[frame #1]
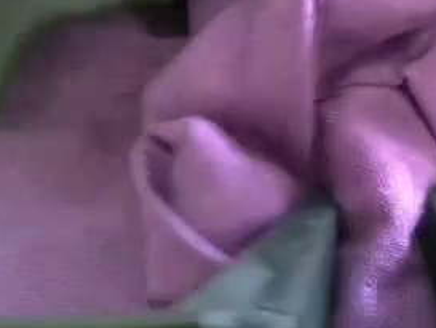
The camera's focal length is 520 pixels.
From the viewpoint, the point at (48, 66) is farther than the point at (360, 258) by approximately 3 cm.
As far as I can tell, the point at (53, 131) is 11 cm from the camera.
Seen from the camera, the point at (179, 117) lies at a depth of 10 cm.
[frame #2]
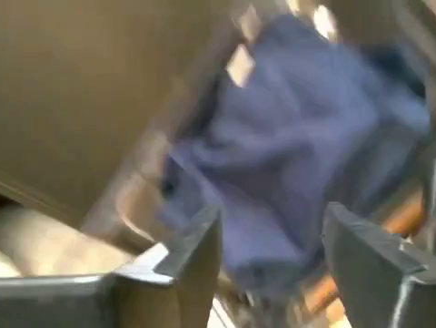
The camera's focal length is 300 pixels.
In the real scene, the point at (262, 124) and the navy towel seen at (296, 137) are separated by 3 cm, point to point.
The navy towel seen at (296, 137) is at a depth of 21 cm.
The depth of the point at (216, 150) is 23 cm.
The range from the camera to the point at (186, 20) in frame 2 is 21 cm.
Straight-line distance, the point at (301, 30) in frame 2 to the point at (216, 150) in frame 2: 11 cm.
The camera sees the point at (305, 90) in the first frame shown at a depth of 9 cm.
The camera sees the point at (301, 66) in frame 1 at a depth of 9 cm.
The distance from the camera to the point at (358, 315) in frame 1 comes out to 8 cm.
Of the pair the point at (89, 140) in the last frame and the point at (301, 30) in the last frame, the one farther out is the point at (89, 140) in the last frame.
